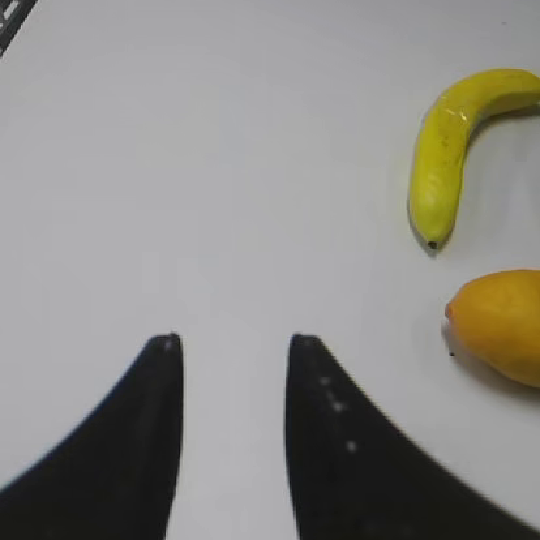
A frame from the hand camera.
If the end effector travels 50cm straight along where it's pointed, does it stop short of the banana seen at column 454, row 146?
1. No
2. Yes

1

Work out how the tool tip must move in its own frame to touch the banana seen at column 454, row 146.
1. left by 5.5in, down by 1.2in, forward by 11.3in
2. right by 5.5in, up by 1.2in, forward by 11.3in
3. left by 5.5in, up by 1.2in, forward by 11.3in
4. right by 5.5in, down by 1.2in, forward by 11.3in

4

